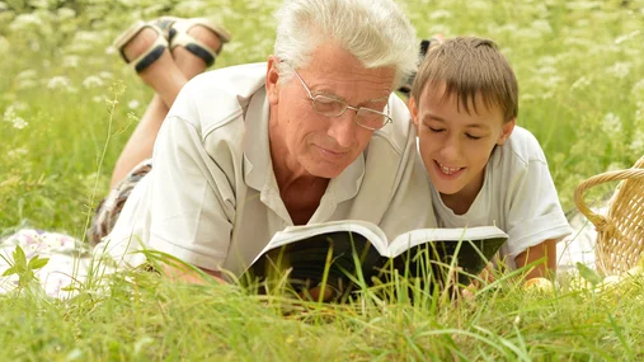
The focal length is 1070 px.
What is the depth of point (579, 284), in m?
2.753
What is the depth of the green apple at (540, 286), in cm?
268.6
